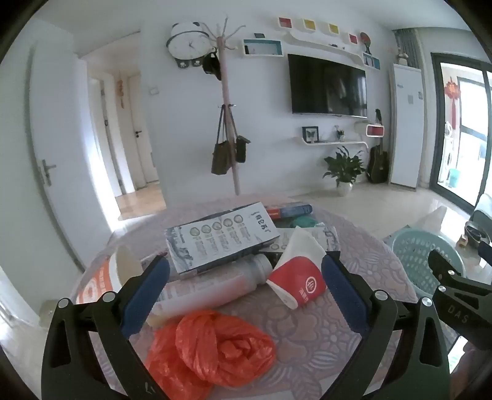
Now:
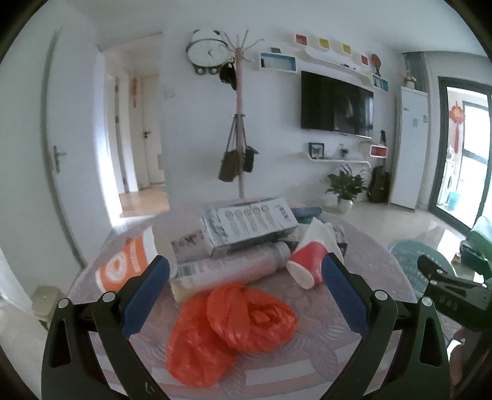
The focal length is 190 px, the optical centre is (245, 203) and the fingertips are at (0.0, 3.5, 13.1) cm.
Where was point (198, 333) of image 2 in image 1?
[167, 364]
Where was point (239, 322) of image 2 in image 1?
[207, 356]
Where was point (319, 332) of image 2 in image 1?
[303, 360]
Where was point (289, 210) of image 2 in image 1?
[268, 218]
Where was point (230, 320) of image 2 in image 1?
[197, 354]
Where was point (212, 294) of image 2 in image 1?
[180, 323]
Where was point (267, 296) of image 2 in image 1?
[241, 323]
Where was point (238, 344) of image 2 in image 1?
[207, 378]
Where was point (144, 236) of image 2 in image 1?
[110, 264]
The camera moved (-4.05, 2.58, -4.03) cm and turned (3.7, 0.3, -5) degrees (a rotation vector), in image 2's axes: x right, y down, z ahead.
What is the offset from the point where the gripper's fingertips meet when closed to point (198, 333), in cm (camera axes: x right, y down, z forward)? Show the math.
Match in image 1: (167, 364)
Lens distortion: too large to triangulate
Depth ≈ 14.7 cm
Right of the camera ≈ -4.5 cm
Down from the camera ≈ 12.4 cm
From the fingertips = (right, down, depth) - fingertips = (-4.5, 12.4, 14.7) - (0.0, 3.5, 13.1) = (-4.5, 8.9, 1.6) cm
Between the fingers? no
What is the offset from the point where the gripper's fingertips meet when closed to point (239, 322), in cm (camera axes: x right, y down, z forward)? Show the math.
Match in image 1: (207, 356)
Lens distortion: too large to triangulate
Depth ≈ 15.3 cm
Right of the camera ≈ -0.5 cm
Down from the camera ≈ 11.1 cm
From the fingertips = (right, down, depth) - fingertips = (-0.5, 11.1, 15.3) - (0.0, 3.5, 13.1) = (-0.5, 7.6, 2.2) cm
Between the fingers? no
